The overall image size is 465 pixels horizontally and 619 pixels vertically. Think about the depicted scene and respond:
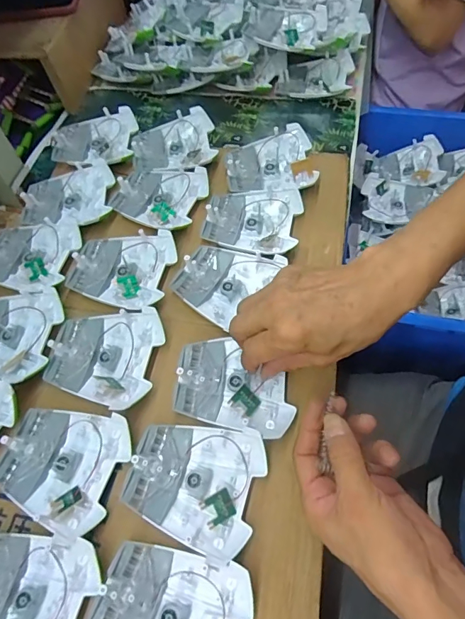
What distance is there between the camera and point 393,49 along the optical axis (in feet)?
2.473

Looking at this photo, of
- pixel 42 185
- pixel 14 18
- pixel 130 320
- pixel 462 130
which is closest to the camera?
pixel 130 320

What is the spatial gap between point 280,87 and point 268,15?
99 millimetres

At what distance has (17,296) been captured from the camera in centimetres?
43.8

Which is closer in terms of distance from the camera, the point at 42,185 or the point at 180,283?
the point at 180,283

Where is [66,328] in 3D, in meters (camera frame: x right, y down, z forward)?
(-0.169, 0.019, 0.420)

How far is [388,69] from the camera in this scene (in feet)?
2.526

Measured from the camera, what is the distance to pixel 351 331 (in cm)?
30.2

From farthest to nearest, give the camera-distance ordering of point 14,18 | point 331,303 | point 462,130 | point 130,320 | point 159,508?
point 462,130
point 14,18
point 130,320
point 159,508
point 331,303

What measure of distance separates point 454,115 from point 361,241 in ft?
0.824

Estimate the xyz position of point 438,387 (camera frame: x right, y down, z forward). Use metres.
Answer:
(0.264, 0.100, 0.530)

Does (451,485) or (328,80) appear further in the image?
(328,80)

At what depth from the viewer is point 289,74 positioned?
612 mm

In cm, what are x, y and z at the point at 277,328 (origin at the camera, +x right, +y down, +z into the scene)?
(3.3, 1.4, 30.4)

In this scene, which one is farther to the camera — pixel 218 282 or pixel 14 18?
pixel 14 18

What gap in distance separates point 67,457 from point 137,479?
66 mm

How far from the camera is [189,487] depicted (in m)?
0.346

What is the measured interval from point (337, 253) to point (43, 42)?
0.473m

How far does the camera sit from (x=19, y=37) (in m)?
0.555

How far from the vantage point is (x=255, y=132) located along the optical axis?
57.1 centimetres

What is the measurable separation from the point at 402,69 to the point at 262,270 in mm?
584

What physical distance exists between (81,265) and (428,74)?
707mm

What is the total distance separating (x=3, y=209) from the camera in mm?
524
